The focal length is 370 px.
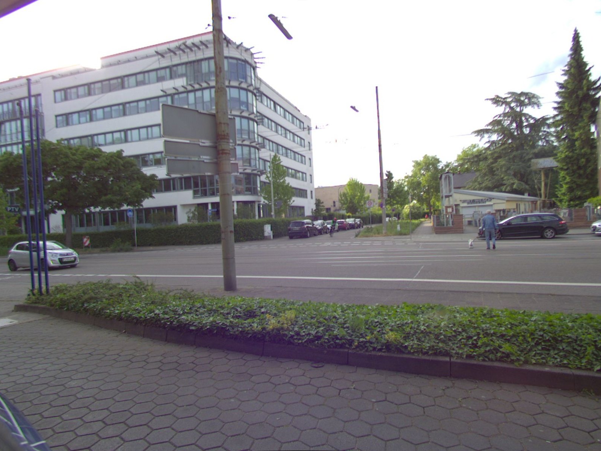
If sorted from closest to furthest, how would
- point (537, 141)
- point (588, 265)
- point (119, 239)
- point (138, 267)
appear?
point (588, 265) → point (138, 267) → point (119, 239) → point (537, 141)

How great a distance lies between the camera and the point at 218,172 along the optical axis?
943cm

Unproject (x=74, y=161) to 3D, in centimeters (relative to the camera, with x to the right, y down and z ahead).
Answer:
(-1802, -499, 3009)

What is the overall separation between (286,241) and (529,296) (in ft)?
87.8

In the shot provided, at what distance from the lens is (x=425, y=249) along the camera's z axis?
60.1 feet

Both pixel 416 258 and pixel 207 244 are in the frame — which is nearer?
pixel 416 258

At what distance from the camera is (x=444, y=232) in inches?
1116

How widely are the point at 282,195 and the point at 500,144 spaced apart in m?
55.6

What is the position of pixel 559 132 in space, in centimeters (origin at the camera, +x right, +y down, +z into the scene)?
(2761, -967, 3953)

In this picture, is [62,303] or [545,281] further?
[545,281]

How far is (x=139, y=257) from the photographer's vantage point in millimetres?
24469

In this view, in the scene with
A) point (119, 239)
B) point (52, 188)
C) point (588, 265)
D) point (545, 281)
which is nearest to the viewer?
point (545, 281)

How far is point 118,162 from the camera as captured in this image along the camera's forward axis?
3115 cm

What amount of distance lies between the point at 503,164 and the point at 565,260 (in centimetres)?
6358

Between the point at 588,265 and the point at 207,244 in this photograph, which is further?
the point at 207,244

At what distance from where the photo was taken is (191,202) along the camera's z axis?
42183mm

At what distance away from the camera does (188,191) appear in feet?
139

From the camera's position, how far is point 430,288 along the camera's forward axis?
9.17 m

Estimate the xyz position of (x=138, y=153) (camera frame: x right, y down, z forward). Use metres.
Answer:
(-19.12, -8.23, 44.40)

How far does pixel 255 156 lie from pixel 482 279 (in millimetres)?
36136

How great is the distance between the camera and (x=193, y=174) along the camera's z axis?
29.6 ft

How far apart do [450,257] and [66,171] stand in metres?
29.2

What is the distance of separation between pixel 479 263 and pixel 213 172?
8905 mm
